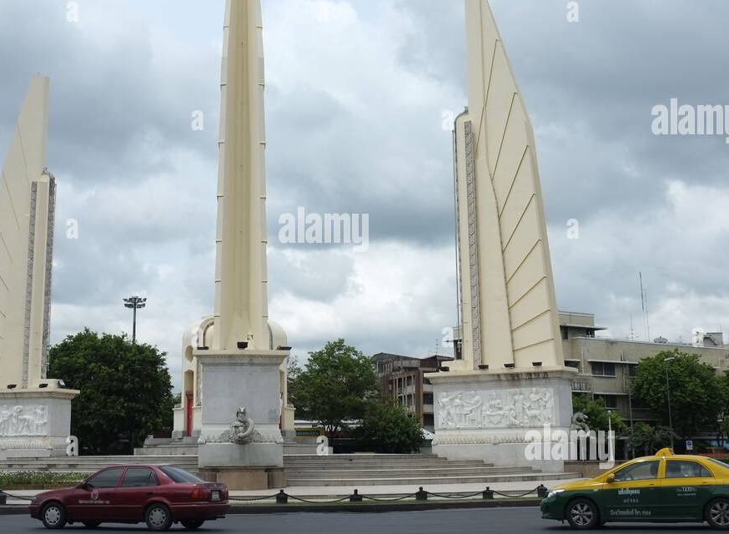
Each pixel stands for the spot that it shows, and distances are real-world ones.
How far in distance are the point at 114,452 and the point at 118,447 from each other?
31.8 inches

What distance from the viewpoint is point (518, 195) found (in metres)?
34.9

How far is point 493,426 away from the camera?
109ft

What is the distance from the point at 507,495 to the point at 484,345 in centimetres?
1118

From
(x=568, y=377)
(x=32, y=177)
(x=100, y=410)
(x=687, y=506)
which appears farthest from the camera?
(x=100, y=410)

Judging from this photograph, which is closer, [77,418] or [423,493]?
[423,493]

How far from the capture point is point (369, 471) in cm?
2915

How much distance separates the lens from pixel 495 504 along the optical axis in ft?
71.7

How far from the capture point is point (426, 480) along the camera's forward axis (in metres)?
29.2

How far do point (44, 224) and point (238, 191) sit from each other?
1490 centimetres

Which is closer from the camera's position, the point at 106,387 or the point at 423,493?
the point at 423,493

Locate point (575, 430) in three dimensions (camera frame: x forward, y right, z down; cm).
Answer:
(3281, 767, 598)

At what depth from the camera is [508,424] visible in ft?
108

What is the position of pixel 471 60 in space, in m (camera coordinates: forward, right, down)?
(37.39, 4.46, -8.63)

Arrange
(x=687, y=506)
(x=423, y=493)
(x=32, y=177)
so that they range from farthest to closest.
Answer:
(x=32, y=177), (x=423, y=493), (x=687, y=506)

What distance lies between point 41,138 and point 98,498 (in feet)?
95.3

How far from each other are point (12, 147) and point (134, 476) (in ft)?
95.4

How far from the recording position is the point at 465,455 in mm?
33725

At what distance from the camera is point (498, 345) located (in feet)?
114

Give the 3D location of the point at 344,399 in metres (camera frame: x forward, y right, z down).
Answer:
(64.29, -1.43, 9.57)

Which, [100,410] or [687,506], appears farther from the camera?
[100,410]

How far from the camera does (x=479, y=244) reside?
1420 inches

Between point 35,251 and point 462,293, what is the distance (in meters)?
19.2
